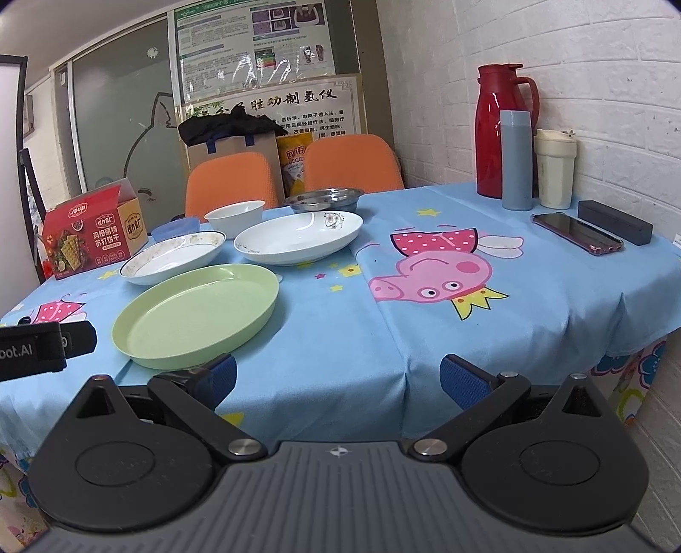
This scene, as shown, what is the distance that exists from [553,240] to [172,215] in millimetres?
1737

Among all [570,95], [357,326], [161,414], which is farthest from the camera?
[570,95]

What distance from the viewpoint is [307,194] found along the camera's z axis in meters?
0.602

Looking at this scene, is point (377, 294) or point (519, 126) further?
point (519, 126)

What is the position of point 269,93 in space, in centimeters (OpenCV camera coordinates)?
(-35.3, -91.1, 136.5)

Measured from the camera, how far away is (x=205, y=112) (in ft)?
4.431

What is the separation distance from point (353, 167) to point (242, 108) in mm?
700

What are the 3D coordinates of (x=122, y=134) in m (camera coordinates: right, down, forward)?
(-1.209, -0.790, 1.322)

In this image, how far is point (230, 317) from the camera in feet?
0.950

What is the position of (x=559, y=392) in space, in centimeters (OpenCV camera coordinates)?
(6.1, 3.2, 6.9)

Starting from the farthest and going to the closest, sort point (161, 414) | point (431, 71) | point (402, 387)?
point (431, 71)
point (402, 387)
point (161, 414)

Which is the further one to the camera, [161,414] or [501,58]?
[501,58]

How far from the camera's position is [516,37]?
0.485 meters

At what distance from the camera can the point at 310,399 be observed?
198 millimetres

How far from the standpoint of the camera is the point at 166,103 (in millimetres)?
1305

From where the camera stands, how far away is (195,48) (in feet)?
3.877

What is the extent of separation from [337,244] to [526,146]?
0.390m

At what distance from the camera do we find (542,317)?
22.6 centimetres

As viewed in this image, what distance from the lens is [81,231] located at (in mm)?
486

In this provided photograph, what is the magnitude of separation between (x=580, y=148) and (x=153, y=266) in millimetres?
795

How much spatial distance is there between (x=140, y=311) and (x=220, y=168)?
0.905 metres

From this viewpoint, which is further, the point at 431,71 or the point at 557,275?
the point at 431,71

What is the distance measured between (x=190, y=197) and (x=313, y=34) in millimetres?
1027
